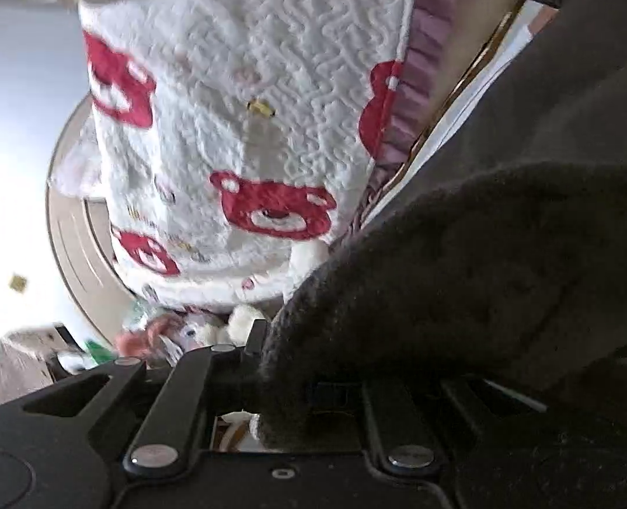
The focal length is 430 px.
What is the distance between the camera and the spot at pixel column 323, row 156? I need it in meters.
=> I'd say 0.701 meters.
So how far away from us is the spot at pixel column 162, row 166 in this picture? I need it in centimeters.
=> Looks like 78.7 centimeters.
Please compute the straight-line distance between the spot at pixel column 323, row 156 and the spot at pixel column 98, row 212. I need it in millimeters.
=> Estimated: 1251 millimeters.
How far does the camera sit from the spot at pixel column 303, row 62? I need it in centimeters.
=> 54.1 centimeters from the camera.
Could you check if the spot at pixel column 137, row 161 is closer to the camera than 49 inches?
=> yes
